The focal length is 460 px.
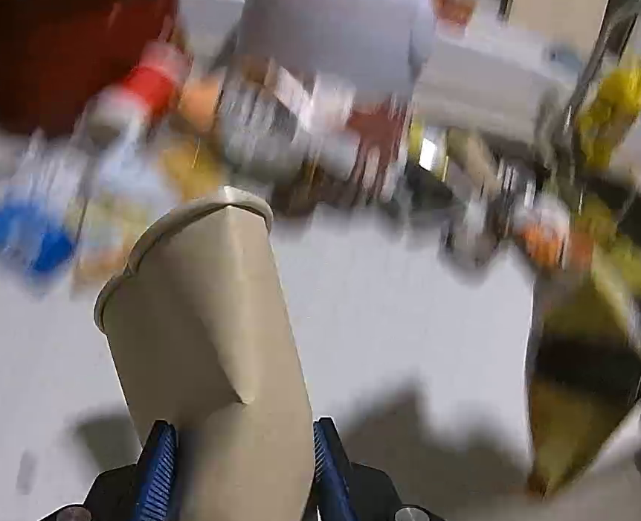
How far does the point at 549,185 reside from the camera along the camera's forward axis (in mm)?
714

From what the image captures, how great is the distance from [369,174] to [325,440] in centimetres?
28.9

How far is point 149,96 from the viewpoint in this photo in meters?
0.335

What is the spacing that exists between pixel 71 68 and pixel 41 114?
2.17 inches

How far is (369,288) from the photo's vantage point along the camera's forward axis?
1.138 ft

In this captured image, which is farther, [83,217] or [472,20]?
[472,20]

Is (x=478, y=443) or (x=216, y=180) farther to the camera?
(x=216, y=180)

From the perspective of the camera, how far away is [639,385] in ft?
0.411

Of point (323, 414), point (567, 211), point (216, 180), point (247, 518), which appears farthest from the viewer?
point (567, 211)

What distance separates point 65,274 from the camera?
28.0cm

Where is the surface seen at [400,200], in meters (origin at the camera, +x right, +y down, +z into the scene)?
(0.072, -0.054, 0.406)

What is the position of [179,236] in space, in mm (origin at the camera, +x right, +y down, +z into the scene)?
(-31, -6, 97)

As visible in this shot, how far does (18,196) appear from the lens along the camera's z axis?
0.292 metres

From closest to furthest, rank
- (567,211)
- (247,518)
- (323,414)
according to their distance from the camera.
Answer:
(247,518)
(323,414)
(567,211)

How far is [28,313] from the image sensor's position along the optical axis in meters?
0.249

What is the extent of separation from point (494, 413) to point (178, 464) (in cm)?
26.1

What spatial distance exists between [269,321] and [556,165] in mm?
765

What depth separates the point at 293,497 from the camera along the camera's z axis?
0.090 meters

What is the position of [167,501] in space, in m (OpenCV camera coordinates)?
(-0.033, 0.052, 0.086)

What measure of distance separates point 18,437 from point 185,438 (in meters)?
0.172

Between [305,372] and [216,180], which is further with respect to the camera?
[216,180]

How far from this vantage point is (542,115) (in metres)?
0.793

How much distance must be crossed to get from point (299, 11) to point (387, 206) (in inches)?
8.03
